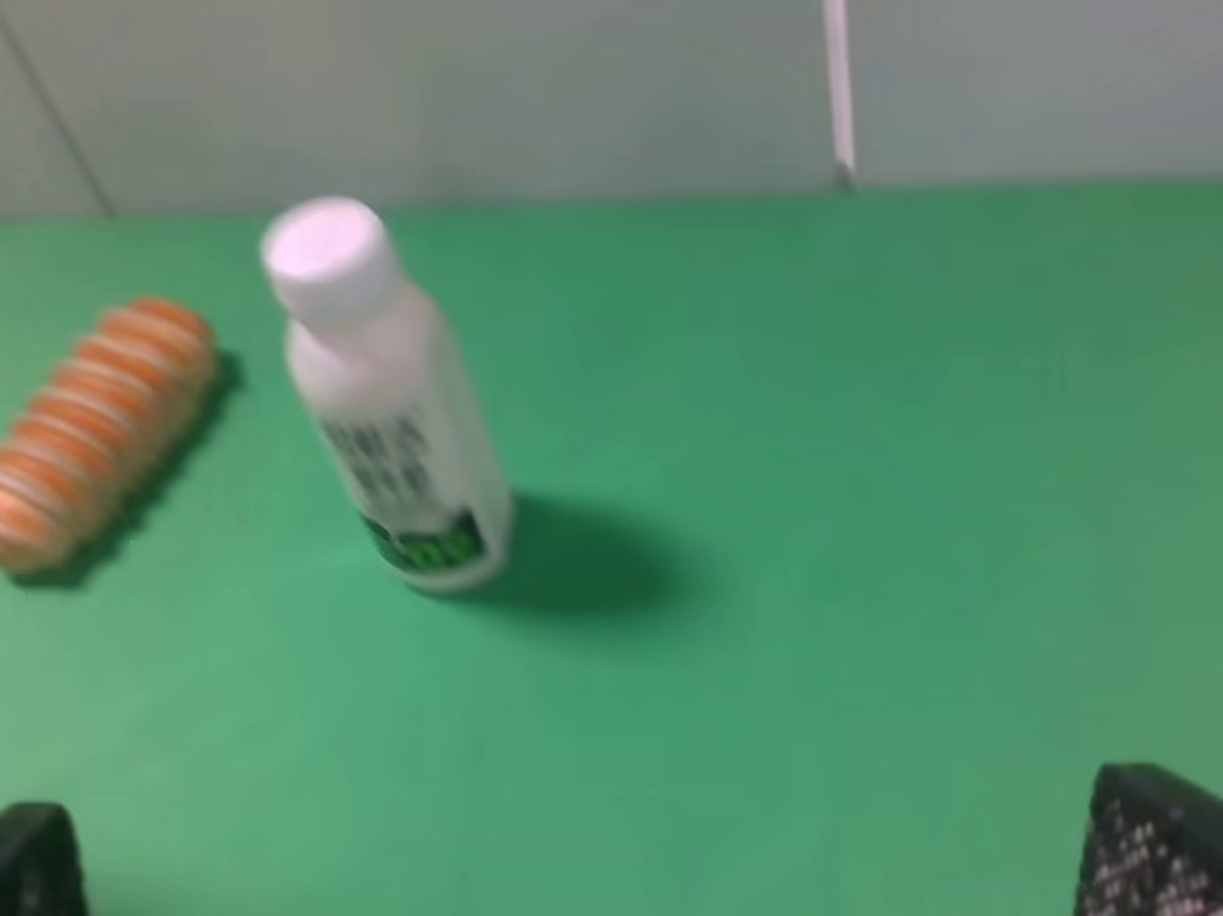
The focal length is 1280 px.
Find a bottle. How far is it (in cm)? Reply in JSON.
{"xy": [376, 366], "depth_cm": 40.9}
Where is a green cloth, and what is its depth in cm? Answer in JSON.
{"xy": [865, 464], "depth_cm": 49.8}
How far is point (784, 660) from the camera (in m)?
0.446
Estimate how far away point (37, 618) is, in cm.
53.2
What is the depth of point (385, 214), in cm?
67.2
